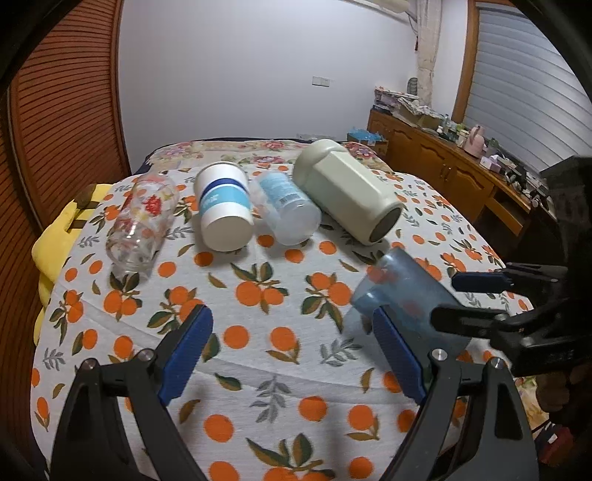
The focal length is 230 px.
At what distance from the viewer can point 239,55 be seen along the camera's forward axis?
1.40 meters

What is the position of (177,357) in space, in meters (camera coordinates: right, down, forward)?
(-0.045, 0.043, 0.071)

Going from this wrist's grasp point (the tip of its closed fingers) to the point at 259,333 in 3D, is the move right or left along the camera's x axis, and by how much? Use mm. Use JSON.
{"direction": "left", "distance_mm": 28}

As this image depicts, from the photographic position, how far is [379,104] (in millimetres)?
1873

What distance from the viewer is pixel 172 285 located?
0.19m

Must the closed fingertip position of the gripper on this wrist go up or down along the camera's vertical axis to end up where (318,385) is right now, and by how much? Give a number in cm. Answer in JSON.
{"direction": "down", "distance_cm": 6.8}

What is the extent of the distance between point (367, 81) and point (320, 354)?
248.6 cm

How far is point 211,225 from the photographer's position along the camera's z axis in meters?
0.20

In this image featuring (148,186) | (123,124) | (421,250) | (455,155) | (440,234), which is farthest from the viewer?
(123,124)

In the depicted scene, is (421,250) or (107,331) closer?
(107,331)

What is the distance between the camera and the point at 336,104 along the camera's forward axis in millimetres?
1923

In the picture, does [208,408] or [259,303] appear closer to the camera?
[208,408]

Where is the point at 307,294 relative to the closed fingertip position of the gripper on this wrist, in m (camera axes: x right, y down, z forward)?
(0.012, 0.010, 0.078)

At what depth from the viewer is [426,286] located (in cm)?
15.0

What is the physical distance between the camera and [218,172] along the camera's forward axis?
0.23 metres

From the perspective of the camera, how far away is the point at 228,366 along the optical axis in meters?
0.15

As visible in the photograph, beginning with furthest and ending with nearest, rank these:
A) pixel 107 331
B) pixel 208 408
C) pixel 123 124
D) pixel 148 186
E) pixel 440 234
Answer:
pixel 123 124
pixel 440 234
pixel 148 186
pixel 107 331
pixel 208 408

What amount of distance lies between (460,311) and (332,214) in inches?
7.51

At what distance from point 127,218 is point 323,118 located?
7.420 feet

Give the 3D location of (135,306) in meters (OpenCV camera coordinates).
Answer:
(-0.147, 0.056, 0.166)

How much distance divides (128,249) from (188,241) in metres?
0.07

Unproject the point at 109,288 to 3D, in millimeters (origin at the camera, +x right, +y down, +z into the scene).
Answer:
(-189, 43, 172)

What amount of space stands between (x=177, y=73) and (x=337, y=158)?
206.7 cm

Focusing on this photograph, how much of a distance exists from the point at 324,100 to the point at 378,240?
2.14 metres

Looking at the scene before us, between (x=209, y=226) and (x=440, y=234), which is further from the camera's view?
(x=440, y=234)

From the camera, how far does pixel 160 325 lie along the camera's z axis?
16.0cm

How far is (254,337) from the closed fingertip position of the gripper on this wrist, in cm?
6.3
